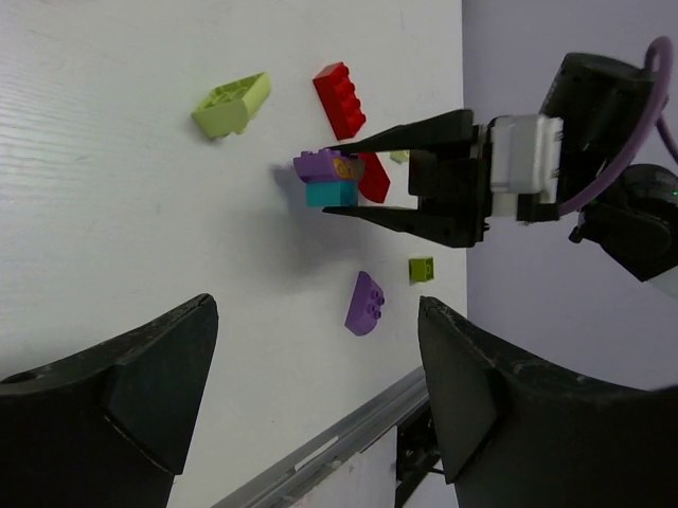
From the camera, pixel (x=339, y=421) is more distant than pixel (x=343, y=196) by 9.5 centimetres.
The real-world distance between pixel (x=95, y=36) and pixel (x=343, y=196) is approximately 18.7 centimetres.
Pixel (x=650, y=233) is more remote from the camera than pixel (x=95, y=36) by 7.4 centimetres.
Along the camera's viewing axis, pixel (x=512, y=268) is 79.7 centimetres out.
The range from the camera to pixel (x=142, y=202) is 24.1 centimetres.
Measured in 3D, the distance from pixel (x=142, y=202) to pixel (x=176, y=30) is 11.3 centimetres.
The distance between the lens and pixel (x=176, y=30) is 25.9 centimetres.
